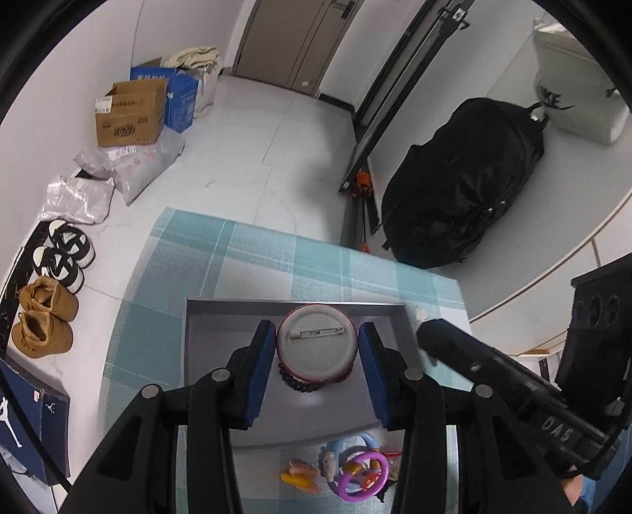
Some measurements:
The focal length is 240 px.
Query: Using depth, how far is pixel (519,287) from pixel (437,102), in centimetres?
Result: 79.0 centimetres
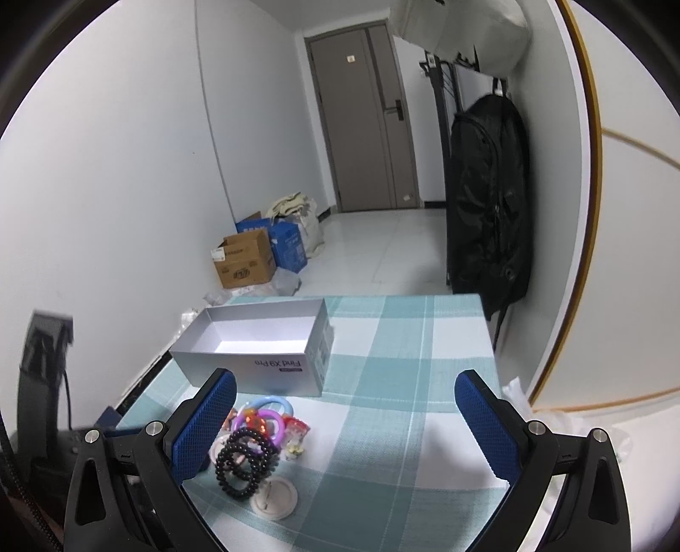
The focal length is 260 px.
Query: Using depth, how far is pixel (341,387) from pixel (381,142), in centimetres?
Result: 245.2 centimetres
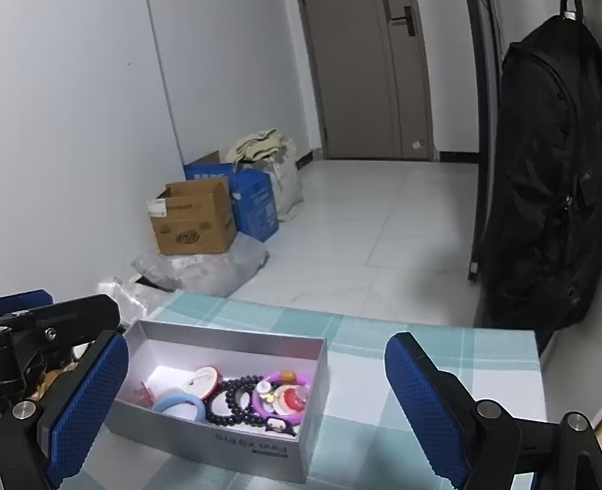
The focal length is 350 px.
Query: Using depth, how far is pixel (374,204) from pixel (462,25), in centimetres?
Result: 139.3 centimetres
